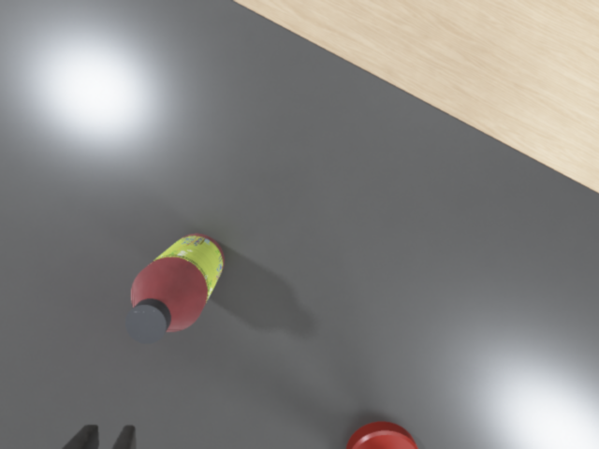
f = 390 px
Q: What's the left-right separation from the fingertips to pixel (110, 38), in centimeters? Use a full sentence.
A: The lateral move that lines the hand up with pixel (110, 38) is 11 cm to the left.
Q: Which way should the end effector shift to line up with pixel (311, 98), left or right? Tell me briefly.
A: Relative to the gripper, pixel (311, 98) is on the right.
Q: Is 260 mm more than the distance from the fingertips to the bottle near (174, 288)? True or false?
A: True
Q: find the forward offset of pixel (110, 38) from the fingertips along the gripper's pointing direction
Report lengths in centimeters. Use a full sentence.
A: Along the gripper's pointing direction, pixel (110, 38) lies ahead of the fingertips by 33 cm.
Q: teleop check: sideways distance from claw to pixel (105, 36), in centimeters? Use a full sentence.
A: The left/right displacement of pixel (105, 36) relative to the tool tip is 12 cm to the left.
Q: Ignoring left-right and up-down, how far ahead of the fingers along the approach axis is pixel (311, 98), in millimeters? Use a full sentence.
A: Ignoring sideways offset, pixel (311, 98) is ahead of the fingertips along the gripper's axis by 321 mm.
